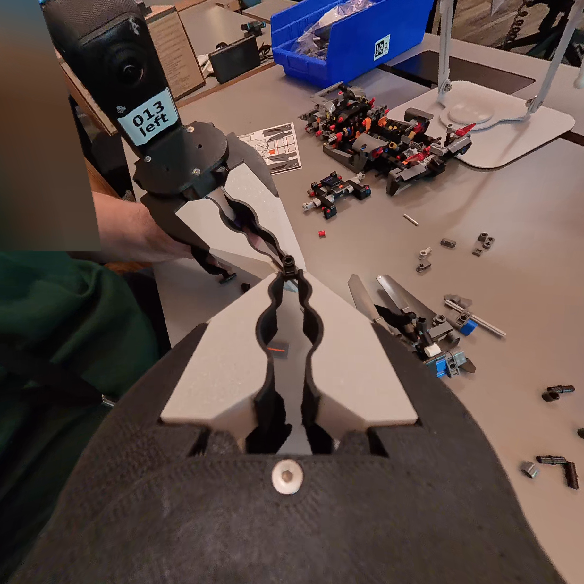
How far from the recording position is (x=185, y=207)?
0.184 meters

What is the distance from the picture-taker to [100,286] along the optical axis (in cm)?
25.6

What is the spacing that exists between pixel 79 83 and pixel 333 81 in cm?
53.3

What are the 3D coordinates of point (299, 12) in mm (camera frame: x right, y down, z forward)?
(18, -638, 607)

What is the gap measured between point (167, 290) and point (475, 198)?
1.359 feet

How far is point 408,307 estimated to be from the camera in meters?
0.254

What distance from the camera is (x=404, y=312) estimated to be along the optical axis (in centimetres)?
25.1

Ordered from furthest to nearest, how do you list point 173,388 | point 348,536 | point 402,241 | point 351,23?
point 351,23
point 402,241
point 173,388
point 348,536

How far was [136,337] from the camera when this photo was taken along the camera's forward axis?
27.1 centimetres

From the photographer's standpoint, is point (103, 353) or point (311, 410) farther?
point (103, 353)

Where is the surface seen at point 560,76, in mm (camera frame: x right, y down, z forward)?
(444, -356, 438)

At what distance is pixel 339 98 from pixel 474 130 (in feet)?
0.728

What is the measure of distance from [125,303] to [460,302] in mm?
344

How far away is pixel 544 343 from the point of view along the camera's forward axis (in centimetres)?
22.8

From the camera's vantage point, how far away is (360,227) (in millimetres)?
343

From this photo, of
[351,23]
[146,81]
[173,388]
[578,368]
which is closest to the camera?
[173,388]

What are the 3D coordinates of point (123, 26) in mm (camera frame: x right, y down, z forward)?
(-82, -130, 129)

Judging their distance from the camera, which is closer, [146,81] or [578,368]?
[146,81]

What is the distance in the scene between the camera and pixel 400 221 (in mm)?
335

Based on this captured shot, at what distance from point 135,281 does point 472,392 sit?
15.78 inches

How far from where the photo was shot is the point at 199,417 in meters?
0.063

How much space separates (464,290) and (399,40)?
61.8 cm
